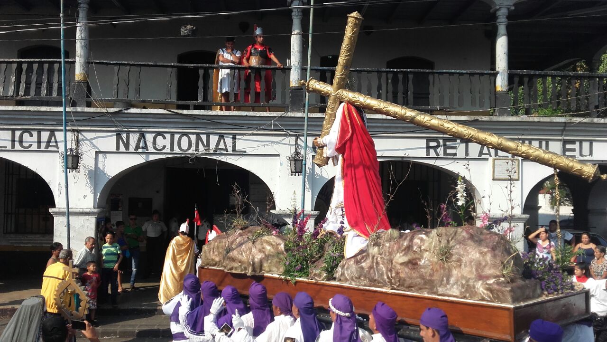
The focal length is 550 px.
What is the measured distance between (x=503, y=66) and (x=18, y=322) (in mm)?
9785

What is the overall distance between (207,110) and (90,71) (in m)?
3.75

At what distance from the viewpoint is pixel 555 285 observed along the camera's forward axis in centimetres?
488

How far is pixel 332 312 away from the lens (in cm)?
457

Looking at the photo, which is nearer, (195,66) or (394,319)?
(394,319)

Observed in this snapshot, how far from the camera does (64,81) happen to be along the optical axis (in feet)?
32.6

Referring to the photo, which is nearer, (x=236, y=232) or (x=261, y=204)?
(x=236, y=232)

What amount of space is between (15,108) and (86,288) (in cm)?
413

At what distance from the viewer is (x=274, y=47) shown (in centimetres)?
1319

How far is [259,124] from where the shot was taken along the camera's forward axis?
10.8 metres

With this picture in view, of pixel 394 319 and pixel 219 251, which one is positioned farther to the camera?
pixel 219 251

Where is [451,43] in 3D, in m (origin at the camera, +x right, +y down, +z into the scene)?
(3.58, -3.09, 13.38)

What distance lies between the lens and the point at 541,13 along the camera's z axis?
12.4 m

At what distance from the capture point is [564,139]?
11.0 metres

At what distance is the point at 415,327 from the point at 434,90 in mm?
7650

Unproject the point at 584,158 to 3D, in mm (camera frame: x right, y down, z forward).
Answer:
(5578, -240, 10953)

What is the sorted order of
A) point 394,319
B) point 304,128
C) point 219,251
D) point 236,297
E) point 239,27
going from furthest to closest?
point 239,27 > point 304,128 > point 219,251 > point 236,297 > point 394,319

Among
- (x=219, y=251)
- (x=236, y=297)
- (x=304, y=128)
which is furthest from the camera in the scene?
(x=304, y=128)

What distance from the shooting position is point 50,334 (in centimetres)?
491

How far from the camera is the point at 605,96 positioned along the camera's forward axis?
1210 centimetres

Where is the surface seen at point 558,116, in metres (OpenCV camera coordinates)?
(5.25, -1.13, 11.35)

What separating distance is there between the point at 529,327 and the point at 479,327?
37cm

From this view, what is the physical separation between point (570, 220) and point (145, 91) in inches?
907
